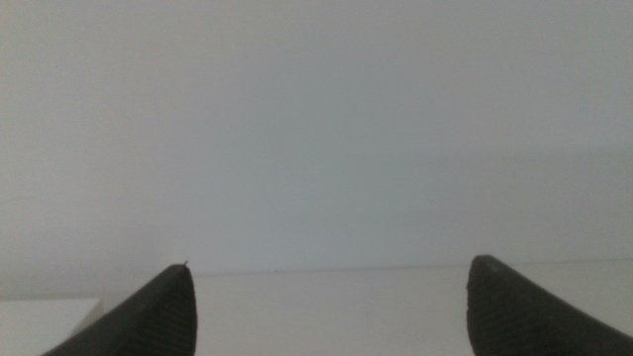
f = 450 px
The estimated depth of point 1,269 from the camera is 26 inches.
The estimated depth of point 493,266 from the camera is 4 inches.
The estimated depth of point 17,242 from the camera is 25 inches.
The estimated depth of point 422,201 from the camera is 26 inches.
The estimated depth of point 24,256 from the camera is 26 inches.
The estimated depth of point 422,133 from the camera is 25 inches.
